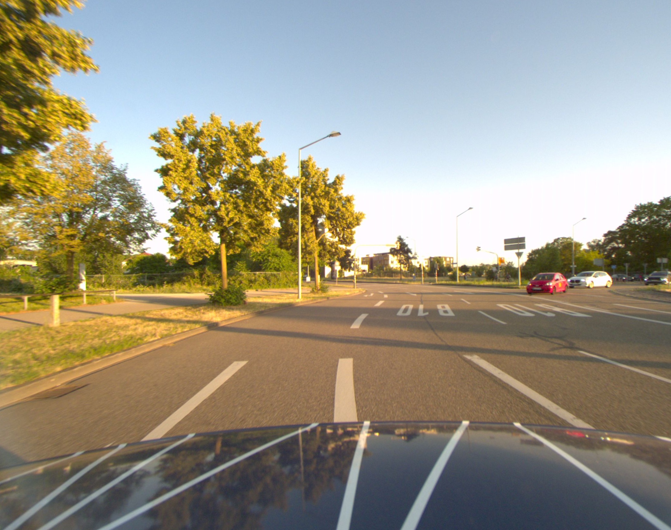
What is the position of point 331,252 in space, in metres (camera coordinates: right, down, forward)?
(-0.15, -1.04, 25.04)

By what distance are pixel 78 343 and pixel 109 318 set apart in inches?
180

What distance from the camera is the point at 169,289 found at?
25.8 m

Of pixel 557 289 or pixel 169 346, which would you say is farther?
pixel 557 289

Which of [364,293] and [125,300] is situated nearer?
[125,300]

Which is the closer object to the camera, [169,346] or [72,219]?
[169,346]

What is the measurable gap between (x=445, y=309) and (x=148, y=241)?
16.6 m

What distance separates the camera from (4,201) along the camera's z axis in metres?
7.27

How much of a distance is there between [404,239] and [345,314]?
60.4 m

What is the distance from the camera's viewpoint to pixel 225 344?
24.7ft

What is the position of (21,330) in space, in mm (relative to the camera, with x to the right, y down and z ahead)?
(-9332, 1976, 9849)

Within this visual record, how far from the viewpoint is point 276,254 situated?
129 ft

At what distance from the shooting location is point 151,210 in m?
18.9

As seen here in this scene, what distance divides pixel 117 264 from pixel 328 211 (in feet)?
263

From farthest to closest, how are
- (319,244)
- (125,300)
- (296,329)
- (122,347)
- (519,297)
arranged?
(319,244) → (125,300) → (519,297) → (296,329) → (122,347)

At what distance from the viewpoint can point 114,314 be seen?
12.9 meters

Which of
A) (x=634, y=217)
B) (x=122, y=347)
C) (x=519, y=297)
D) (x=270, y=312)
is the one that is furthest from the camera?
(x=634, y=217)

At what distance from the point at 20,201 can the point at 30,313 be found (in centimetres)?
849

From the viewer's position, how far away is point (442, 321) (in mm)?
9287

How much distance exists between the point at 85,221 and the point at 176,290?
966cm

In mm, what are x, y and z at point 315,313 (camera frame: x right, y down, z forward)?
(-807, 2107, 12836)

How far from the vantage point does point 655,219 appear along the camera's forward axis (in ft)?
199

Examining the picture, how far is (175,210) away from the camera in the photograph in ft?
47.6
